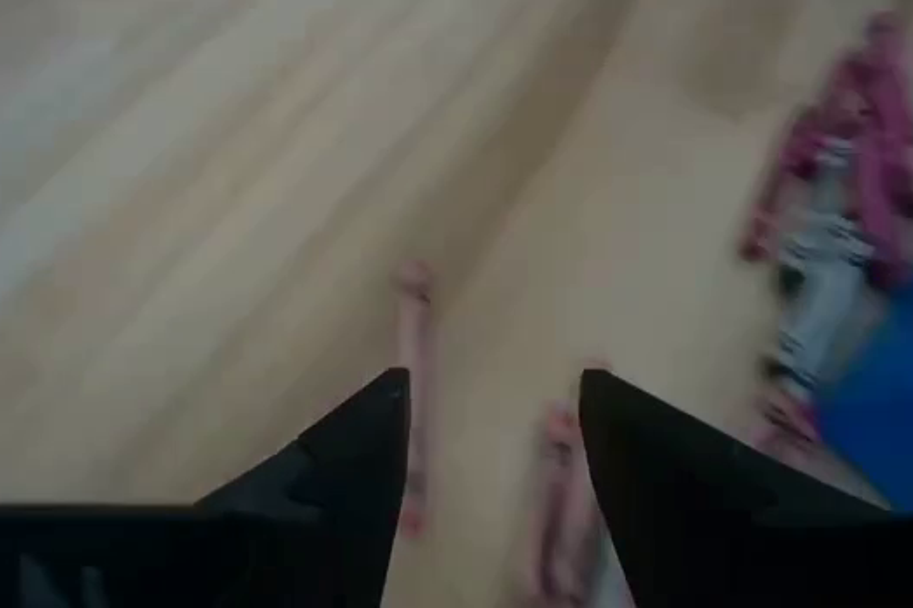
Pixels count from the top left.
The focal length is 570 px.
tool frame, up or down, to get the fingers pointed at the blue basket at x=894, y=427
down
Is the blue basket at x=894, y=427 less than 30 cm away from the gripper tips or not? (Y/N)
Y
